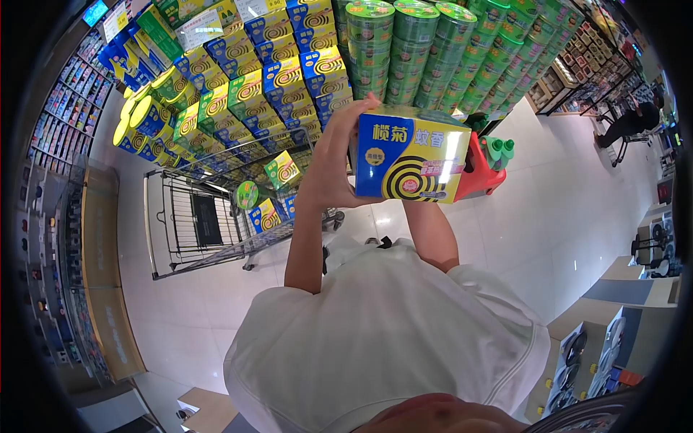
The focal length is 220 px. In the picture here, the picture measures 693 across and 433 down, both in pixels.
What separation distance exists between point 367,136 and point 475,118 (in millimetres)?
1385

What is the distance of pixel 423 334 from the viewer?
22.6 centimetres

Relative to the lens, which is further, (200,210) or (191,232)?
(200,210)

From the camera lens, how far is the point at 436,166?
25.4 centimetres

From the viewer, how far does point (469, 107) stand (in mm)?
933

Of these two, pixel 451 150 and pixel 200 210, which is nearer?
pixel 451 150

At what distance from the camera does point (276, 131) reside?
857 mm

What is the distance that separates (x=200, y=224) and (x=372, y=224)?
110.2cm

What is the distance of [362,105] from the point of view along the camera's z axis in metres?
0.229

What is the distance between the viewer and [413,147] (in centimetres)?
24.3

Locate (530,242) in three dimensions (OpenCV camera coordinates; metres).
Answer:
(1.553, 0.301, 1.455)

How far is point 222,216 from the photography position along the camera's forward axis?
1.035 m

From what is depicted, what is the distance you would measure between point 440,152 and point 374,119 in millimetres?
88

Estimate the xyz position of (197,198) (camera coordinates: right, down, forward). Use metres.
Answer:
(-0.758, -0.043, 0.910)

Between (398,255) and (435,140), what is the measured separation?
292mm

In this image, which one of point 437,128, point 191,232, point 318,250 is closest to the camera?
point 437,128

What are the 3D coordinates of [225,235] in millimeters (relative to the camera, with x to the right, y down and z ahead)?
(-642, 146, 1003)

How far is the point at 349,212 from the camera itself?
1.585 metres

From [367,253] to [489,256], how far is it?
4.593ft

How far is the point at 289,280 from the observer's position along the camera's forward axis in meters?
0.393

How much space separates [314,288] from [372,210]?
47.63 inches

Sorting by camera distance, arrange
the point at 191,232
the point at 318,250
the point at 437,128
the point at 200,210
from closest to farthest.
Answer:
the point at 437,128 → the point at 318,250 → the point at 191,232 → the point at 200,210

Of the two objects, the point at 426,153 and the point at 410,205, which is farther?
the point at 410,205
